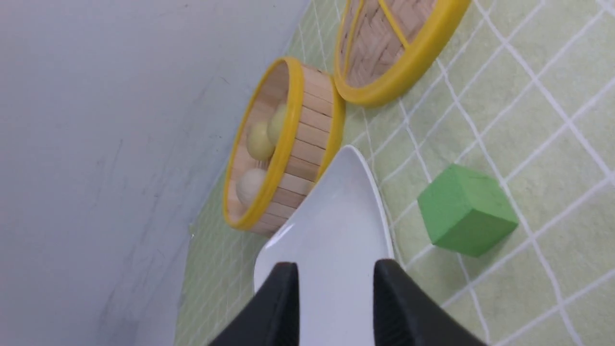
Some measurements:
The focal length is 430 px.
Question: Please determine how far apart the surface at (235,94) and the surface at (172,209) are. Roughly is fine.
Answer: ~13 inches

Question: How much more remote from the camera is the surface at (235,94) than the surface at (338,316)? Roughly is fine.
Answer: ~19 inches

Question: From where the camera is, is the surface at (200,287) the more distant one compared to the surface at (381,70)? Yes or no?
Answer: yes

Question: How far is the surface at (184,110) away from the surface at (74,168)? Roughly is fine.
Answer: ~11 inches

Question: Distance from camera: which is greater, the surface at (184,110) or the surface at (172,209)?
Answer: the surface at (172,209)

